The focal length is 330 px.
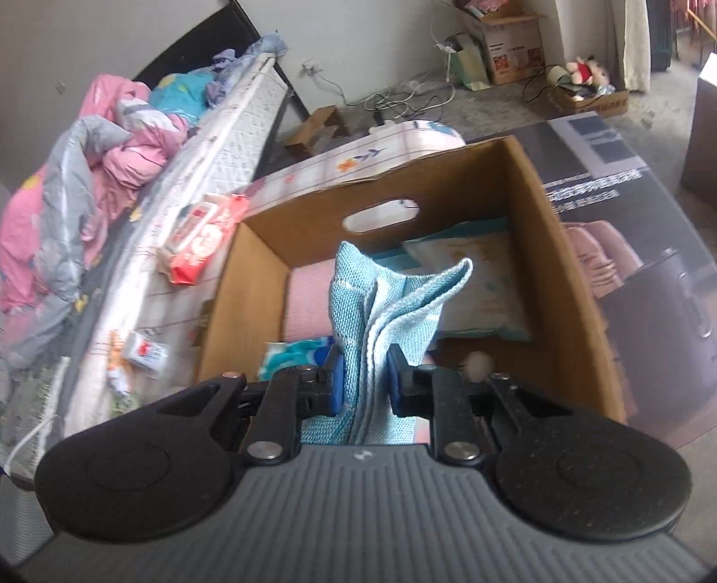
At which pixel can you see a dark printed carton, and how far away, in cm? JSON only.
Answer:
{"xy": [628, 215], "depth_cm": 33.7}

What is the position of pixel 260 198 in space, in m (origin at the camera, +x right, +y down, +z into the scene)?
(-0.194, -0.143, 0.601)

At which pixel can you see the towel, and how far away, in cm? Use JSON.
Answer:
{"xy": [381, 305], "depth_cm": 13.5}

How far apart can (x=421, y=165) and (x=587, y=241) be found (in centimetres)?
23.7

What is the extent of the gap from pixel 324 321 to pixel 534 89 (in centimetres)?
148.4

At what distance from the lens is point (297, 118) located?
1.812 meters

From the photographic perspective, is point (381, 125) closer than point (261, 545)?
No

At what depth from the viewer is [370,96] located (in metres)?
1.733

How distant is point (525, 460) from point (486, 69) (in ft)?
5.655

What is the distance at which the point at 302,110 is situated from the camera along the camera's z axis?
1846mm

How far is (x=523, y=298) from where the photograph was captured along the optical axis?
27.3 cm

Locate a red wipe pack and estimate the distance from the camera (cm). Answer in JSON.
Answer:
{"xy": [202, 238], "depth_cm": 53.6}

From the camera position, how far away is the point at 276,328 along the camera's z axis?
0.359m

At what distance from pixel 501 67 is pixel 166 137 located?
4.777ft

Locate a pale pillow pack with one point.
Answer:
[475,283]

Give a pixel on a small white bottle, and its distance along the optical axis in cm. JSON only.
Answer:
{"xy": [144, 352], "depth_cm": 43.2}

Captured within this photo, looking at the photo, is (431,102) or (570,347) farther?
(431,102)

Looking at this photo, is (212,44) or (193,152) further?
(212,44)

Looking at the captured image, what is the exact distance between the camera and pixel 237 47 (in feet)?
4.690

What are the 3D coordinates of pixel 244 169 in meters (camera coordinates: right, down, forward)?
(-0.422, -0.372, 1.098)

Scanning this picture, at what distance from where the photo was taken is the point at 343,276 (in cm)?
14.8

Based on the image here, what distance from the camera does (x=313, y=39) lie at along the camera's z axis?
149.2cm
